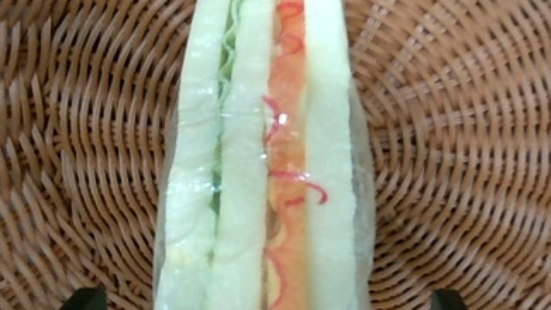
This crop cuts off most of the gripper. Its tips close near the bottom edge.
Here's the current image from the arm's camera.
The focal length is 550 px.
**Question:** What's the fingertip-to-target distance if the target is the reddish-brown wicker basket at [537, 59] in inches? A rough figure will do. Leave out the unit.
**Answer:** 5

